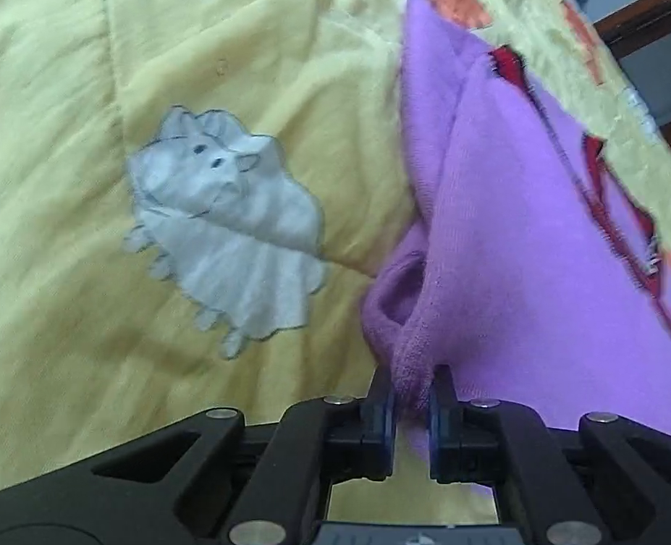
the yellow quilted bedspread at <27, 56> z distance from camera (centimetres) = 12
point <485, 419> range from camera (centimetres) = 10
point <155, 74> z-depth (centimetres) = 15
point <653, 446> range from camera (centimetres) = 8
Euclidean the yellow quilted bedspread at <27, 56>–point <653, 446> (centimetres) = 17
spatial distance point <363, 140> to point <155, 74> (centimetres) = 9
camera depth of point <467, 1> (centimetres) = 32
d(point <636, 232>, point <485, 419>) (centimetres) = 41
